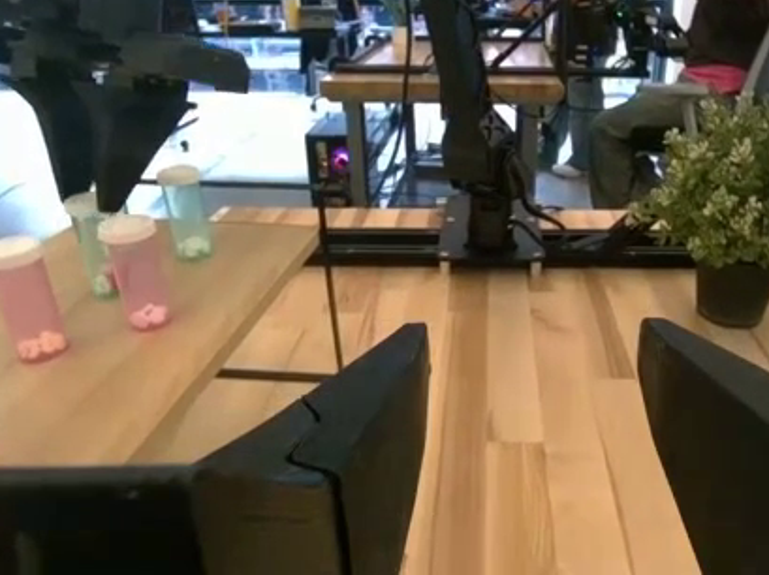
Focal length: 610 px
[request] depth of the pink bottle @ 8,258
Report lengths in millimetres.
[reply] 288 mm
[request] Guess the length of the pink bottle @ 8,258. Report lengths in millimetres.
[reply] 64 mm
